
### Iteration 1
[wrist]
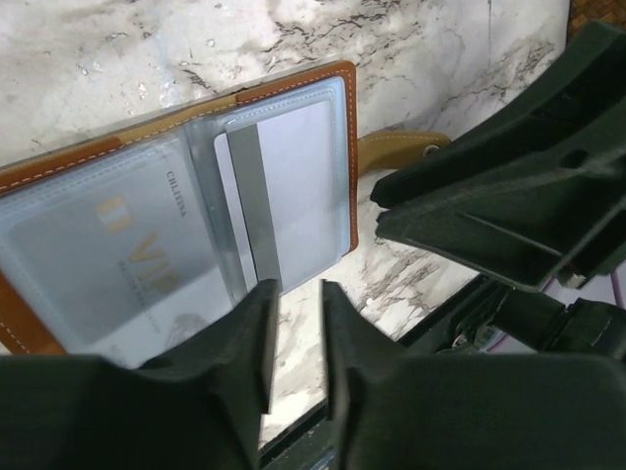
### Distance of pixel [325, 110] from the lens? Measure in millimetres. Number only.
162


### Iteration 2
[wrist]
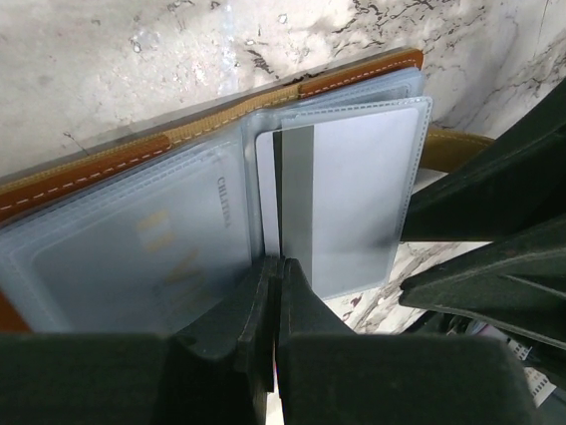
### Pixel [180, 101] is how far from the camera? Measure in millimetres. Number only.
100

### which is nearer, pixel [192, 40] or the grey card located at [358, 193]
pixel [192, 40]

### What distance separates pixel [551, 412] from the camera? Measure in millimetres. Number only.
2189


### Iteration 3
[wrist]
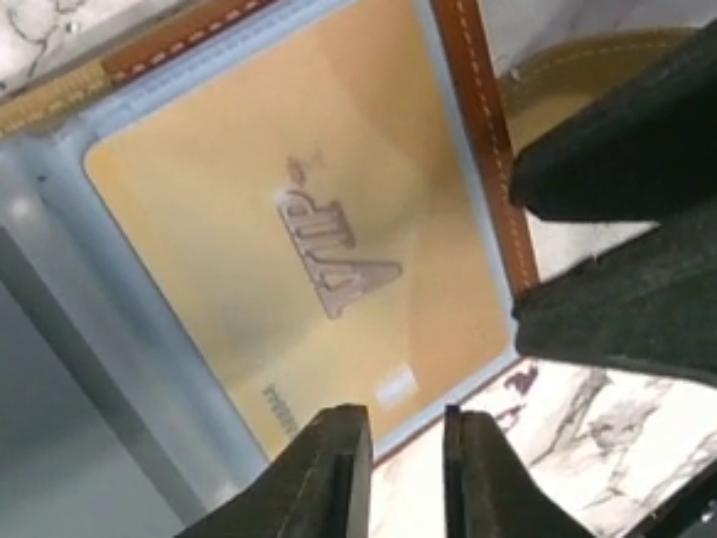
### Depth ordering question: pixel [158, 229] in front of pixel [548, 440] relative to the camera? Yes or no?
yes

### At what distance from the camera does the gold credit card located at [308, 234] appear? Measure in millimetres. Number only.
157

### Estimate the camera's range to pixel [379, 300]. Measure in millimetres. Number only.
173


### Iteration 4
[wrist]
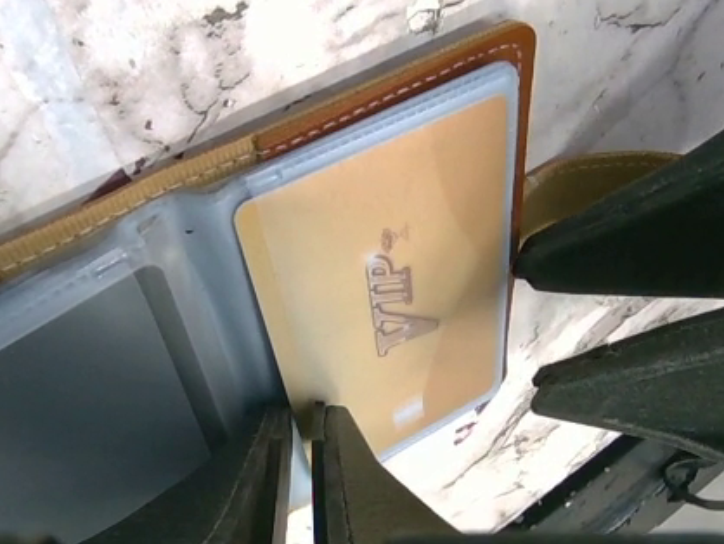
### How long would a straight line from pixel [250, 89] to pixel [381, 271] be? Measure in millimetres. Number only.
42


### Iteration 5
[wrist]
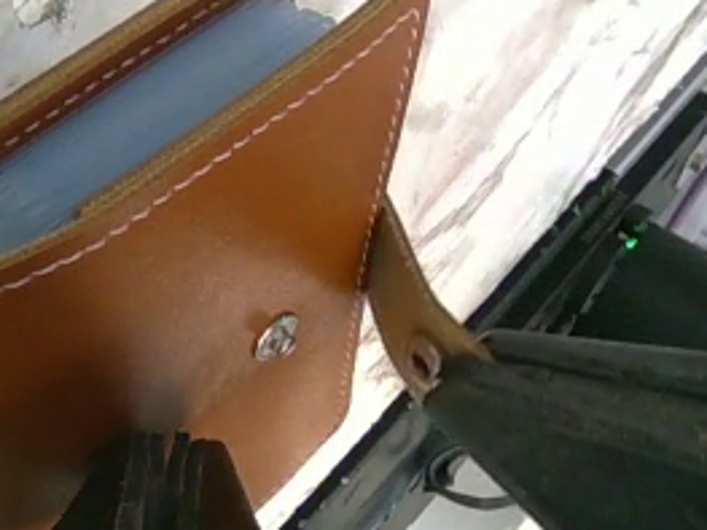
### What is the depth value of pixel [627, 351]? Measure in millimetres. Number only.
151

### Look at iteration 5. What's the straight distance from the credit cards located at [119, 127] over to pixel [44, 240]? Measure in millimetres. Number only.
21

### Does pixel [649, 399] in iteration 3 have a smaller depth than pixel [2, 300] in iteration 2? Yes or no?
no

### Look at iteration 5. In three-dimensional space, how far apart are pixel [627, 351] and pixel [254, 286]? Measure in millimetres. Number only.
53

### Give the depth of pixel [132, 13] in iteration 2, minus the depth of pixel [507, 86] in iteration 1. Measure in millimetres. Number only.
-186

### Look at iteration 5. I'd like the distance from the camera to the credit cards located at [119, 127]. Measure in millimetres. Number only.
116

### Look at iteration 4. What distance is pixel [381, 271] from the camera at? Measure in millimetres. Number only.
132

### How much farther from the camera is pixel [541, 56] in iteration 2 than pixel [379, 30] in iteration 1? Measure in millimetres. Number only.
53

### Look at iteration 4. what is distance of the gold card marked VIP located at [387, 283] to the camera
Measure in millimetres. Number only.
134

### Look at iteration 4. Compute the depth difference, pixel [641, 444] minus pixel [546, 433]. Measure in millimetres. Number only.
79

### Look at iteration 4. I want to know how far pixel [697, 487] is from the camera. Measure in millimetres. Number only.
397

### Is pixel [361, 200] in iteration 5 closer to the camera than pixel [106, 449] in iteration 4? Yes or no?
no

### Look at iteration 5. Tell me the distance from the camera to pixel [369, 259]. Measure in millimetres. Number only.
170

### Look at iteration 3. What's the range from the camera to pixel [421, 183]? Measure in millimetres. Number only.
165

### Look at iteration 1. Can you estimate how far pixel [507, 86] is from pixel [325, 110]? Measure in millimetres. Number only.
178

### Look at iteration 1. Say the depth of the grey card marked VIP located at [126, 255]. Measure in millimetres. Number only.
131

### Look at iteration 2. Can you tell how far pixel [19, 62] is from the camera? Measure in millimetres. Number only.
76

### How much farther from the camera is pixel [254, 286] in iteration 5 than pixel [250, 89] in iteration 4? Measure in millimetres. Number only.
33

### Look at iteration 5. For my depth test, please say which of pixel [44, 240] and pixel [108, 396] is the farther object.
pixel [108, 396]

